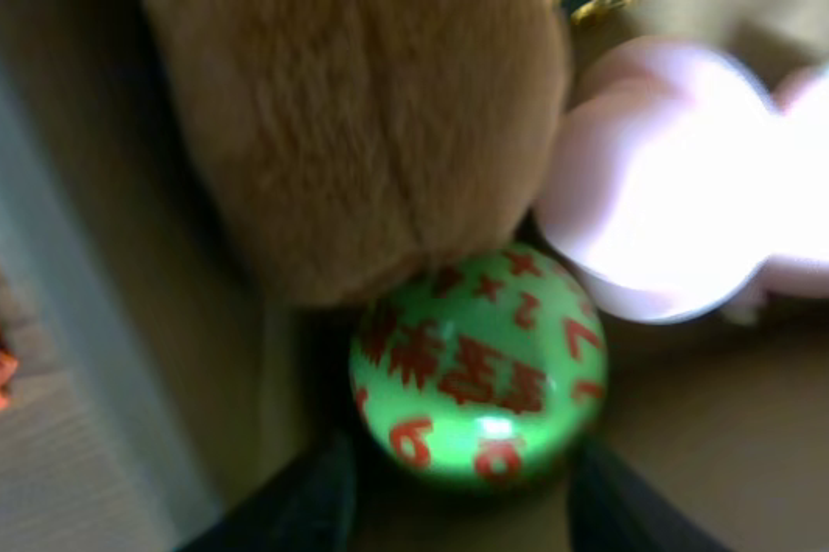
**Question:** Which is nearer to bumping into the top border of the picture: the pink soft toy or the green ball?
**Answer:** the pink soft toy

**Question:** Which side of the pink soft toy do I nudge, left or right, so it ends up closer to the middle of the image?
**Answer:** right

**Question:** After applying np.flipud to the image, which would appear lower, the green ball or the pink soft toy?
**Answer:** the pink soft toy

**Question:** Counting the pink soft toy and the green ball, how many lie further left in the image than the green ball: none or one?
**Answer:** none

